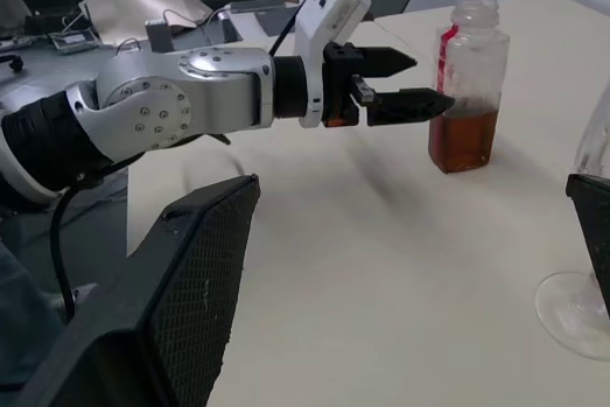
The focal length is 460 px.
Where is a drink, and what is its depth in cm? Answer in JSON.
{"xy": [460, 146], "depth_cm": 41.0}
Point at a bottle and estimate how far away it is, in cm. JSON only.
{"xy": [472, 53], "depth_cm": 36.1}
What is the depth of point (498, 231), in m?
0.366
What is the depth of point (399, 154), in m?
0.452
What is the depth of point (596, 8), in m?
0.748
